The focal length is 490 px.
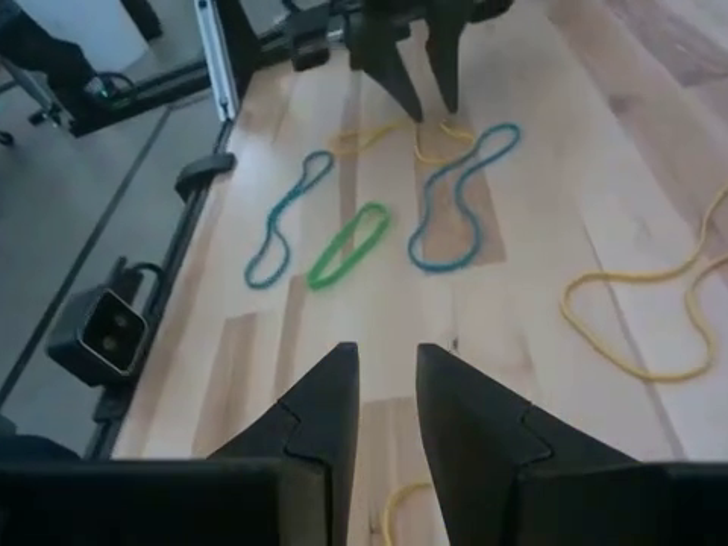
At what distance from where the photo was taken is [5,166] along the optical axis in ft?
10.833

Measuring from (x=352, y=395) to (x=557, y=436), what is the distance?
0.032 m

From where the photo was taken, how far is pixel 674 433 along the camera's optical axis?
0.192m

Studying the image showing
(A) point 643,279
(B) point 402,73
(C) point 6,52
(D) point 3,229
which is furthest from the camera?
(D) point 3,229

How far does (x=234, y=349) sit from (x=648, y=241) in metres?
0.234

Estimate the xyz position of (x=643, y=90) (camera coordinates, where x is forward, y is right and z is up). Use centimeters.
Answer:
(33.7, 18.6, 12.2)

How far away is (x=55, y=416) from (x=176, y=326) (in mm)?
1519

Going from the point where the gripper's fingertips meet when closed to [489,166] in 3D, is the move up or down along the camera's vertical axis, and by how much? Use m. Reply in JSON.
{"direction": "up", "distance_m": 0.091}

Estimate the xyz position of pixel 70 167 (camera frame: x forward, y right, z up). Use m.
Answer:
(2.908, -1.791, 0.642)

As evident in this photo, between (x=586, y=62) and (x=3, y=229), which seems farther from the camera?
(x=3, y=229)

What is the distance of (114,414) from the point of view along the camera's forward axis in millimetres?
288

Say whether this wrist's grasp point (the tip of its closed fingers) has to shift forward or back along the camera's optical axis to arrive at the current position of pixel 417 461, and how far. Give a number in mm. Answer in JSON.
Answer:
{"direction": "forward", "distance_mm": 106}

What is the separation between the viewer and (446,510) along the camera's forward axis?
0.282 feet

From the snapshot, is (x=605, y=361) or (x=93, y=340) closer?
(x=605, y=361)

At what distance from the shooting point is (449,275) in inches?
11.06

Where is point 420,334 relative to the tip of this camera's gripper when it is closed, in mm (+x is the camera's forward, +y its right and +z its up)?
(151, 24, -13)

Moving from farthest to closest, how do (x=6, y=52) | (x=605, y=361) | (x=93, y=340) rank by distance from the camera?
(x=6, y=52) > (x=93, y=340) > (x=605, y=361)

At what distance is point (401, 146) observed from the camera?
1.268 ft

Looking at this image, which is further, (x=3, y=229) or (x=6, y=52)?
(x=3, y=229)

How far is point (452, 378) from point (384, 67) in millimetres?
322

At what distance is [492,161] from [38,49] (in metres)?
0.582

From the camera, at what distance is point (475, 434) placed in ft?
0.237

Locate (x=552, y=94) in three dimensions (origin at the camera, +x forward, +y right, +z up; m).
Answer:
(0.368, 0.138, 0.130)

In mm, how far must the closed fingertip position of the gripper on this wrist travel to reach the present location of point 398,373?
142

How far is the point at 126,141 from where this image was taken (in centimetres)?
290.6

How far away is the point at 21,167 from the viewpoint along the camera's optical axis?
3.186m

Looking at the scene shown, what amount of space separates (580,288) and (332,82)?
356 mm
